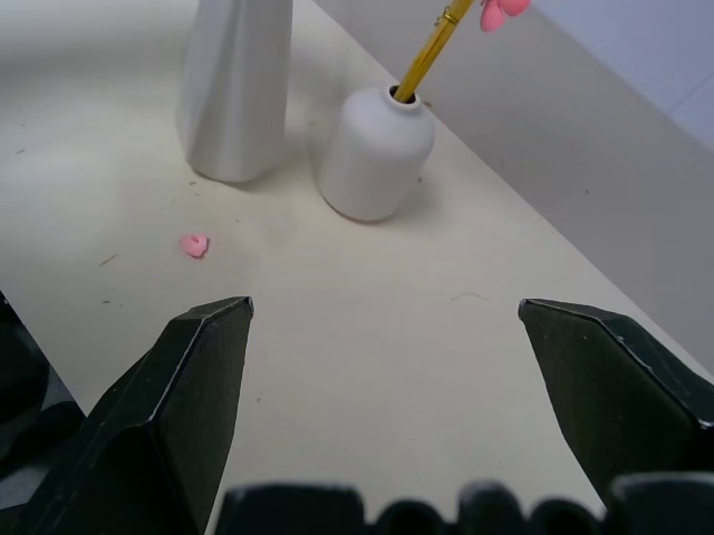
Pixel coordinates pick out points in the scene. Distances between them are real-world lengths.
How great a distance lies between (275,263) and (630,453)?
0.875 ft

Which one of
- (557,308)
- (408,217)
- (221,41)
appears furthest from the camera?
(408,217)

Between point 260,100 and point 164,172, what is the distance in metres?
0.10

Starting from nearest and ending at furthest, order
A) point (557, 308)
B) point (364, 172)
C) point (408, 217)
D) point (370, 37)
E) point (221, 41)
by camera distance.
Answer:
point (557, 308) < point (221, 41) < point (364, 172) < point (408, 217) < point (370, 37)

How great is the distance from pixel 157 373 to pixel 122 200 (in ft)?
0.89

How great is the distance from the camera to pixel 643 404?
0.07 m

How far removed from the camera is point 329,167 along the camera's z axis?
0.33 meters

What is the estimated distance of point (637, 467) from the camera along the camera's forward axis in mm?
65

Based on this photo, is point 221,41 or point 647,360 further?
point 221,41

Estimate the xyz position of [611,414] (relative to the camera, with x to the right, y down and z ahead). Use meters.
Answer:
(0.043, 0.024, 0.072)

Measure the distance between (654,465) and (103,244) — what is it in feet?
0.97

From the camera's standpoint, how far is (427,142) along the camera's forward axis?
311 mm

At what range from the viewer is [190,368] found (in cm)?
6.8

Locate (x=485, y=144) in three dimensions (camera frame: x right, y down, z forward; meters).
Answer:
(0.148, -0.135, 0.487)

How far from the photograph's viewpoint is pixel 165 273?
0.28 metres

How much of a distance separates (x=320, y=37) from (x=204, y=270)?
327 mm

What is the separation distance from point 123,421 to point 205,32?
255 millimetres

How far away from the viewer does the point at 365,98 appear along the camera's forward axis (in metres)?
0.30

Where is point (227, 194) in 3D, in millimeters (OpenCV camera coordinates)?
(-93, -54, 330)

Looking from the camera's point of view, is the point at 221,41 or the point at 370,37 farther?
the point at 370,37

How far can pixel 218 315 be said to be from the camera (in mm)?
82

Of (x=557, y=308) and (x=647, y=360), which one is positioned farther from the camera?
(x=557, y=308)

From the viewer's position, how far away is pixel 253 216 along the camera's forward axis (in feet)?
1.08
